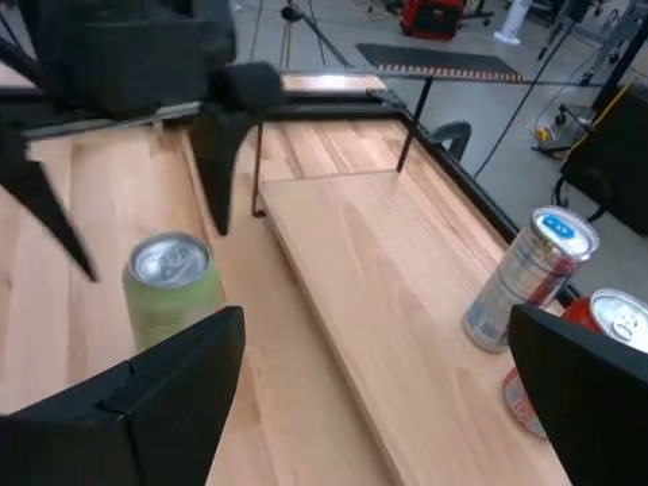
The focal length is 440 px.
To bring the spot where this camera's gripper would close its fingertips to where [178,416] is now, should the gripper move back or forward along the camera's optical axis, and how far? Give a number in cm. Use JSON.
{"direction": "back", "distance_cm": 3.4}

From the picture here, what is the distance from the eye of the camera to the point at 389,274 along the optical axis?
0.446m

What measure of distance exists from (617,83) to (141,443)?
3663mm

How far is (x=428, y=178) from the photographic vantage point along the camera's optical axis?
679mm

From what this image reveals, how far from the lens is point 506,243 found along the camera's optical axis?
59.5 cm

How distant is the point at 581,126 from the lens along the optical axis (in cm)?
293.8

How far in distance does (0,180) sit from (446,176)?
608 millimetres

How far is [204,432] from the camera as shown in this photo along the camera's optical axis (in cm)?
8.4

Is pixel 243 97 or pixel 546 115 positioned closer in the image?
pixel 243 97

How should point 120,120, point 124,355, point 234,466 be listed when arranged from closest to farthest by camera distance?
point 120,120, point 234,466, point 124,355

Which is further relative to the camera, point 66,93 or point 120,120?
point 120,120

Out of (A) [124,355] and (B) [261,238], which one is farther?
(B) [261,238]

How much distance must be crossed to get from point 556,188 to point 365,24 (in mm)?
2406

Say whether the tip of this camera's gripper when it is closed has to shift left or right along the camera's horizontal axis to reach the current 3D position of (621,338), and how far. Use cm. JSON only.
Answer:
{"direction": "right", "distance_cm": 17.6}

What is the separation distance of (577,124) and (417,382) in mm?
3345

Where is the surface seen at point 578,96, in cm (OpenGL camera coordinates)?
(210.1, 120.9, -351.0)

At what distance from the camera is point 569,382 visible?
3.18 inches

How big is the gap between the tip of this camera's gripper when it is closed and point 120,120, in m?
0.196

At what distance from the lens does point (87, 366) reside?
1.205ft

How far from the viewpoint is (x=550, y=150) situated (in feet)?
8.903

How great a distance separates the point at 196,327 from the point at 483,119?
3.147 meters

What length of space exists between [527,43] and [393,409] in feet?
16.308

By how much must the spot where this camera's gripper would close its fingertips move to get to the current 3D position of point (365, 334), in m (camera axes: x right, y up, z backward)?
(0.022, -0.062, -0.279)

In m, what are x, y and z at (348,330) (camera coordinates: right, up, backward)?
(0.022, -0.078, -0.388)

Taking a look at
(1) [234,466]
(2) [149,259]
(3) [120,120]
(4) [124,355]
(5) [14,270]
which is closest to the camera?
(3) [120,120]

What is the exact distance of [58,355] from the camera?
1.210 feet

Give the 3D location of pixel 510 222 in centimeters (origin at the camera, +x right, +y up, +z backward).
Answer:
(26.4, 2.9, -60.7)
